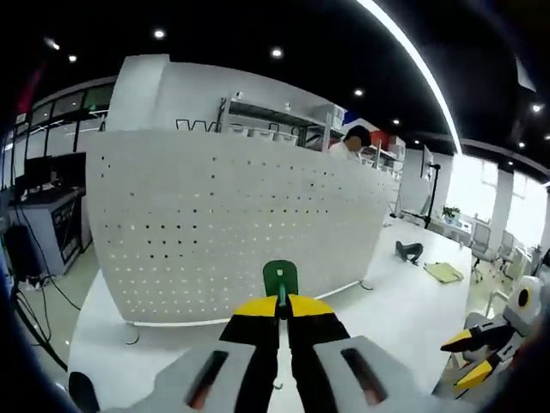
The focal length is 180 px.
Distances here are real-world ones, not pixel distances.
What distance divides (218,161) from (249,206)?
0.089 metres

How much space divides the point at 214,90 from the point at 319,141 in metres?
2.015

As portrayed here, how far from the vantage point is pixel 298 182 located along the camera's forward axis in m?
0.321

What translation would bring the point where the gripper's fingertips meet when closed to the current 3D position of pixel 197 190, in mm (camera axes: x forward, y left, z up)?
(121, 117, 80)

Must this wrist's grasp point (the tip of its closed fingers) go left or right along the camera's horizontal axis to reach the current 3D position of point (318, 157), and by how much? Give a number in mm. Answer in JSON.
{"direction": "right", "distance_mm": 75}

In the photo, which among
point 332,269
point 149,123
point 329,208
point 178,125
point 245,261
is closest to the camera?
point 245,261

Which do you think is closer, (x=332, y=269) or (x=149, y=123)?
(x=332, y=269)

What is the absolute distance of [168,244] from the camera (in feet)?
0.801

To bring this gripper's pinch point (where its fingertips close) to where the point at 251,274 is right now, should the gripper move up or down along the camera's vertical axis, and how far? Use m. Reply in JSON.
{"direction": "down", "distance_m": 0.072}

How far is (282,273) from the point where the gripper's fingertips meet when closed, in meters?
0.008

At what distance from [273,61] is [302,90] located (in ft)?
2.556

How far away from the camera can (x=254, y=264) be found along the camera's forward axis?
0.328 m

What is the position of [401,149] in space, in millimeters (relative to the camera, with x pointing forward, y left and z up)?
(3948, -3345, 1683)

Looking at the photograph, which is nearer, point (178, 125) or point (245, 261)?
point (245, 261)

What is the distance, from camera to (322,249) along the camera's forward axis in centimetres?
40.4

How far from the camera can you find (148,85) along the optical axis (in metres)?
1.446

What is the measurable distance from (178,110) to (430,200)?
3.394 meters

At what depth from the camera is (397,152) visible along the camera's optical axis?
3.933 metres

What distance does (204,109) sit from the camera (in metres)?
2.135

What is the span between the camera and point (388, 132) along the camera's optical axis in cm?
413.7

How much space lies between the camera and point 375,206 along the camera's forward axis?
46.3 centimetres

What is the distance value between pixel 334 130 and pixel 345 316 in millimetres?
2811

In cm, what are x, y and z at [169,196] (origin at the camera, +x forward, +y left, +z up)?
(22.7, 15.8, 2.0)

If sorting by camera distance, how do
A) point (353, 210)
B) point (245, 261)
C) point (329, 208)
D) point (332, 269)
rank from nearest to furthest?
point (245, 261) < point (329, 208) < point (353, 210) < point (332, 269)

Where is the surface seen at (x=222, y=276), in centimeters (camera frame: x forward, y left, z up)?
(30.4, 10.4, -11.9)

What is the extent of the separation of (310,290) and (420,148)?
588.8cm

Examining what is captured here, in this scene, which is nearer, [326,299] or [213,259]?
[213,259]
